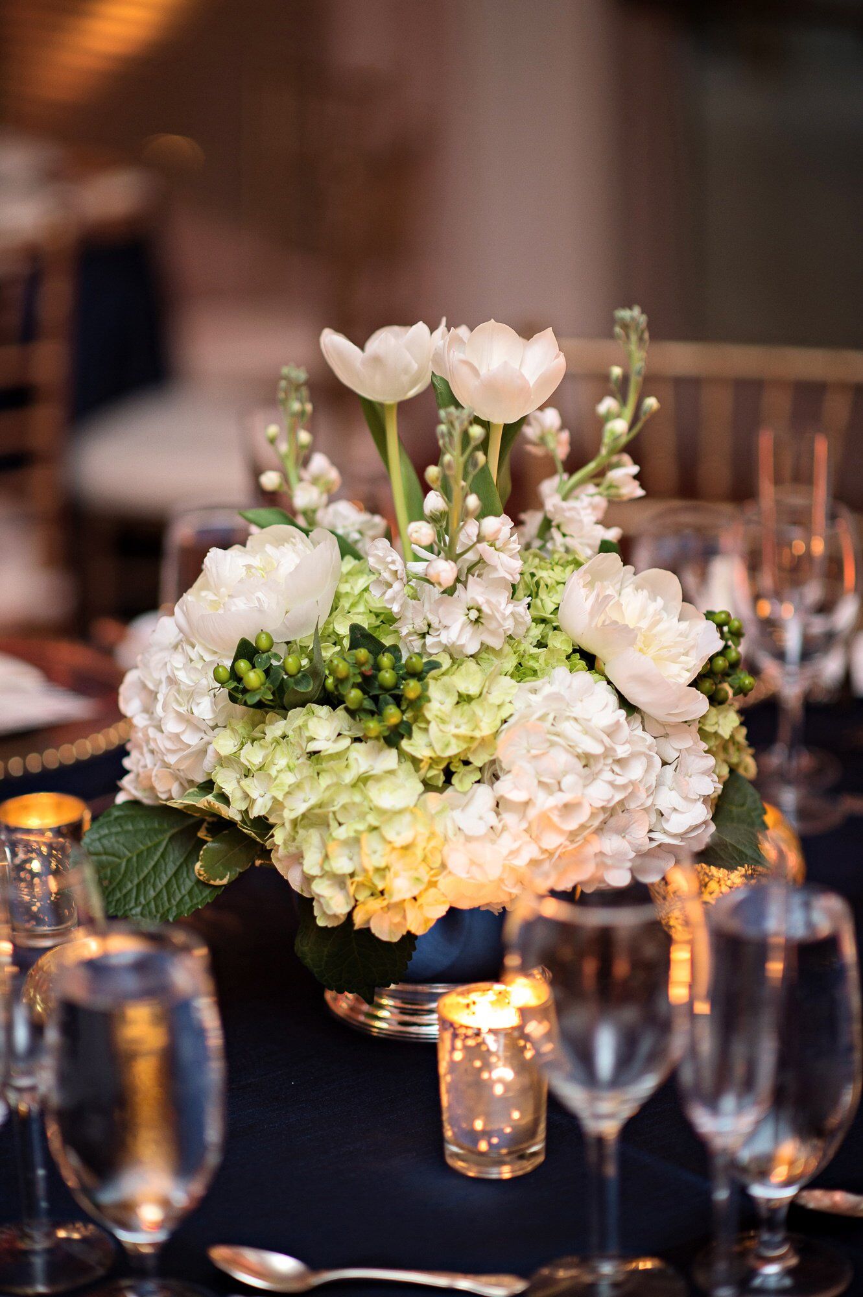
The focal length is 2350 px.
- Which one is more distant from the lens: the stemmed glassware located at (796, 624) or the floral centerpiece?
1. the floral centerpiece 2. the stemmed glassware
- 2
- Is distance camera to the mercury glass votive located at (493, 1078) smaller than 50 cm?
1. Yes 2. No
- 2
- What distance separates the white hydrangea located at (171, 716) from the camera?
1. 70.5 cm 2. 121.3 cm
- 2
